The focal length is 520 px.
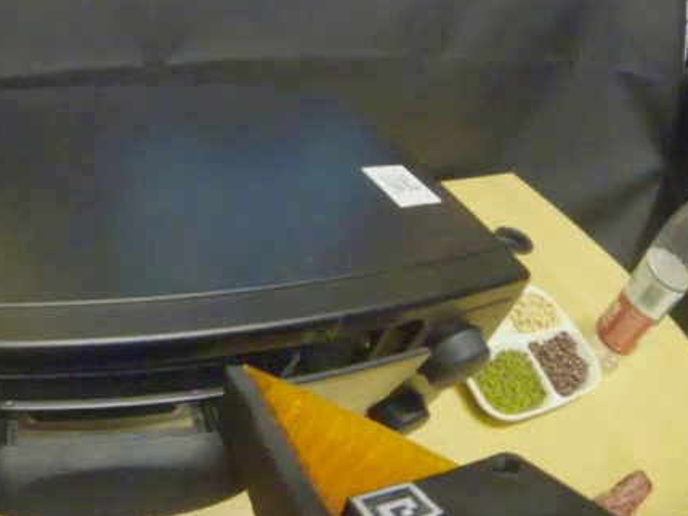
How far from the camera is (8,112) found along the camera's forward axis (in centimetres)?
24.6

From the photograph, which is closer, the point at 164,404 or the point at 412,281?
the point at 164,404

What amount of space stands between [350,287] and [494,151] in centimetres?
62.9

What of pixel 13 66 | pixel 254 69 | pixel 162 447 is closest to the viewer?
pixel 162 447

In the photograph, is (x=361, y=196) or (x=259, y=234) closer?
(x=259, y=234)

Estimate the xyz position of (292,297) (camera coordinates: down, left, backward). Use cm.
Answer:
(1.6, 1.8, -18.5)

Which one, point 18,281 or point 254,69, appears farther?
point 254,69

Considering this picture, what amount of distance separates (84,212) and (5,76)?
0.883 feet

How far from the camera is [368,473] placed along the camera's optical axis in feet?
0.343

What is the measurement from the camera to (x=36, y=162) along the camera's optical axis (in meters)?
0.213

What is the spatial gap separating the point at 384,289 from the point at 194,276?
0.073 m

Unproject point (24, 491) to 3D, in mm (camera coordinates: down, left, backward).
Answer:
(88, 84, -122)

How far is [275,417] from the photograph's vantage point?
12.9cm

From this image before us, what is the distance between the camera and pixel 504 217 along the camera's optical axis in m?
0.657

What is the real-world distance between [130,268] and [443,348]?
0.481ft

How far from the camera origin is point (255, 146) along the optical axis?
272 mm

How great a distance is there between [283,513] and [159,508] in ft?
0.258

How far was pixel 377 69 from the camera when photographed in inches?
21.16

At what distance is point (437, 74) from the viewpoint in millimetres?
593

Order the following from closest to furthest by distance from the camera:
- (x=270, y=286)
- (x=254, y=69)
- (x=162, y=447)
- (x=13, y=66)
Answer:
(x=162, y=447) < (x=270, y=286) < (x=13, y=66) < (x=254, y=69)

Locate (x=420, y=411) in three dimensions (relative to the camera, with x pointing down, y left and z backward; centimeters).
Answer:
(9.8, -5.3, -28.6)

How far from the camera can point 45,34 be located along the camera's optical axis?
33.1 centimetres
